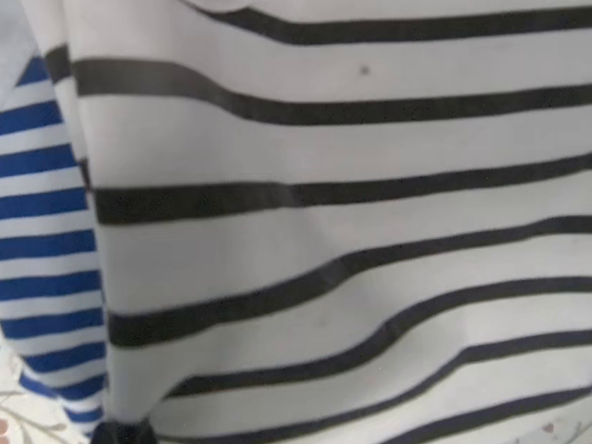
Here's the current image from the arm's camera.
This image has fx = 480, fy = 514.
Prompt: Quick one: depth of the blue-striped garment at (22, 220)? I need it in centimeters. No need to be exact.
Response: ~10 centimeters.

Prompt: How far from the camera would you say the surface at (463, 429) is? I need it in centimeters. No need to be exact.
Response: ~16 centimeters.

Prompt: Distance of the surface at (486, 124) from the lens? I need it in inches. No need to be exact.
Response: ~5 inches.

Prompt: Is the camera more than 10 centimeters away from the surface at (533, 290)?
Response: Yes.

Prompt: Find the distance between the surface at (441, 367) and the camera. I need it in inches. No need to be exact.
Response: ~6 inches.

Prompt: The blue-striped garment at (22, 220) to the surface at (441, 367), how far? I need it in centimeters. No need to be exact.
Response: ~12 centimeters.

